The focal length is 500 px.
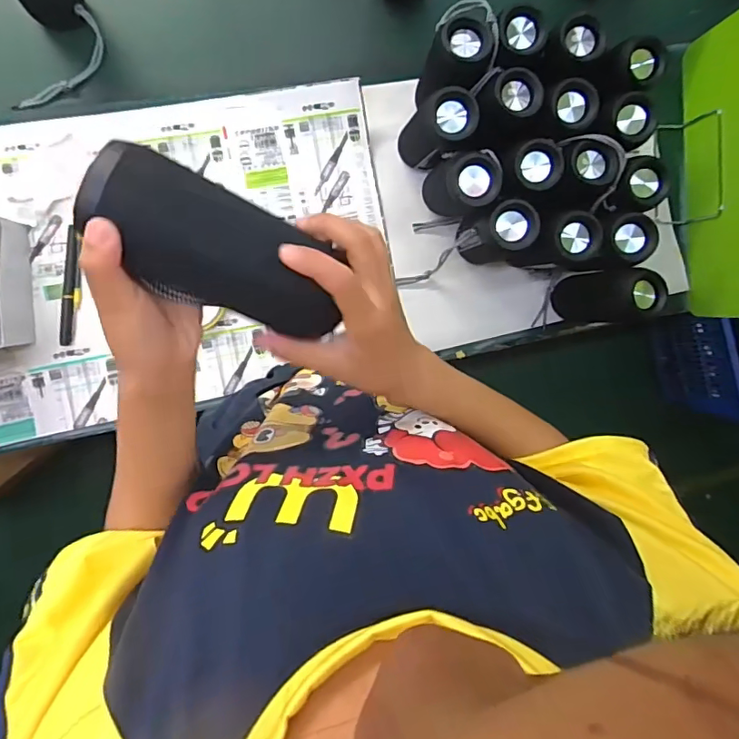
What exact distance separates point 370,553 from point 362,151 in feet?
1.74

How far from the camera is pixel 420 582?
26.3cm

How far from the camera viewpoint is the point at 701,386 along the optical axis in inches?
57.89

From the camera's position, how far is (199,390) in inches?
25.76

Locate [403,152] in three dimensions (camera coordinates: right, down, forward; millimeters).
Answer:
(47, -288, 636)

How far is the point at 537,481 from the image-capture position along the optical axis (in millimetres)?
351

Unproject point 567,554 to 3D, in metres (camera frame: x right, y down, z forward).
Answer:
(0.102, 0.093, 0.269)

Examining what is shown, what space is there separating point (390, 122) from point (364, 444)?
1.552ft

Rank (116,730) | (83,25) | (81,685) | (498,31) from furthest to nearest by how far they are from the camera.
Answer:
(83,25) > (498,31) > (81,685) > (116,730)

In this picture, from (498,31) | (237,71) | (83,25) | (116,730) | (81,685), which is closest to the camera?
(116,730)

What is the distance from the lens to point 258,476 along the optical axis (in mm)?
336

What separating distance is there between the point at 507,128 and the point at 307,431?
0.40m

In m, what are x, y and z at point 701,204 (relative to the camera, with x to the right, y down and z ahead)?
(0.485, -0.241, 0.698)

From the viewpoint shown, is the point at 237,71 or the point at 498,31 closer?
the point at 498,31

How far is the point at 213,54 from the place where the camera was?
0.67m

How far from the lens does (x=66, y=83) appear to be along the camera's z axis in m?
0.58

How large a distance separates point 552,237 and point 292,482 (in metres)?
0.40

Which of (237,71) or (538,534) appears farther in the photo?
(237,71)

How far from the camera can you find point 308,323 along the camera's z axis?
1.067ft

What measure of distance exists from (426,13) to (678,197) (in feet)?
1.55

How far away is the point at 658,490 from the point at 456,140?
387mm

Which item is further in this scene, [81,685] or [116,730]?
[81,685]

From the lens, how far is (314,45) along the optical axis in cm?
66.8
